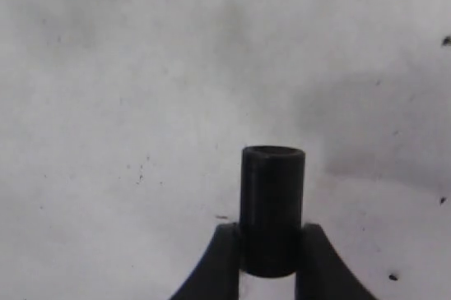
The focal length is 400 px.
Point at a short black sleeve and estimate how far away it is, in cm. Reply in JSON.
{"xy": [273, 201], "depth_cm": 10.8}
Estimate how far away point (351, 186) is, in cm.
18.3
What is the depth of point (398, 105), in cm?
16.2
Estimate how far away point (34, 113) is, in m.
0.187
